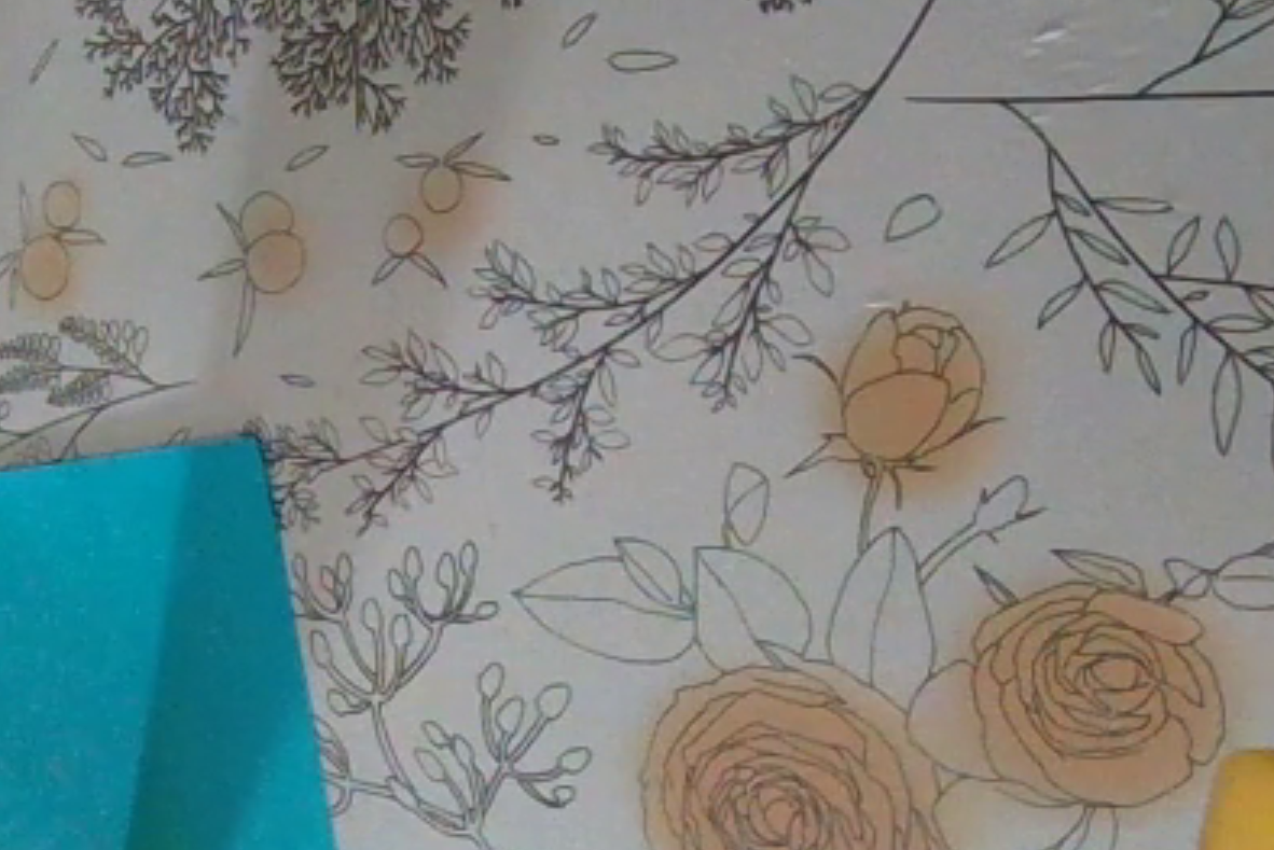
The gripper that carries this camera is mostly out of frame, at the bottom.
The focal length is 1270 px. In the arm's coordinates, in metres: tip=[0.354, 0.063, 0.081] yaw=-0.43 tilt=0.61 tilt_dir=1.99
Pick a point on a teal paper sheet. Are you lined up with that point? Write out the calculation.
Teal paper sheet: at (69, 641)
Going straight down, the gripper lands at: (832, 602)
Offset right in the image ~ -0.130 m
Offset up in the image ~ -0.020 m
Image right, in the arm's axes = (cos(yaw), sin(yaw)) = (cos(-0.43), sin(-0.43)) = (0.909, -0.417)
Image up, in the arm's axes = (-sin(yaw), cos(yaw)) = (0.417, 0.909)
Move = offset right * image right + offset up * image up = -0.130 * (0.909, -0.417) + (-0.020) * (0.417, 0.909) = (-0.127, 0.036) m
New position = tip + move = (0.354, 0.063) + (-0.127, 0.036) = (0.227, 0.099) m
Distance to move = sqrt((-0.127)**2 + 0.036**2) = 0.132 m
Lined up (within 0.02 m)? 0.132 >= 0.02, so no
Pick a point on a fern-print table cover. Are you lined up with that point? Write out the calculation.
Fern-print table cover: at (835, 130)
Going straight down, the gripper lands at: (832, 602)
Offset right in the image ~ 0.001 m
Offset up in the image ~ 0.057 m
Image right, in the arm's axes = (cos(yaw), sin(yaw)) = (cos(-0.43), sin(-0.43)) = (0.909, -0.417)
Image up, in the arm's axes = (-sin(yaw), cos(yaw)) = (0.417, 0.909)
Move = offset right * image right + offset up * image up = 0.001 * (0.909, -0.417) + 0.057 * (0.417, 0.909) = (0.025, 0.051) m
New position = tip + move = (0.354, 0.063) + (0.025, 0.051) = (0.379, 0.114) m
Distance to move = sqrt(0.025**2 + 0.051**2) = 0.057 m
Lined up (within 0.02 m)? 0.057 >= 0.02, so no
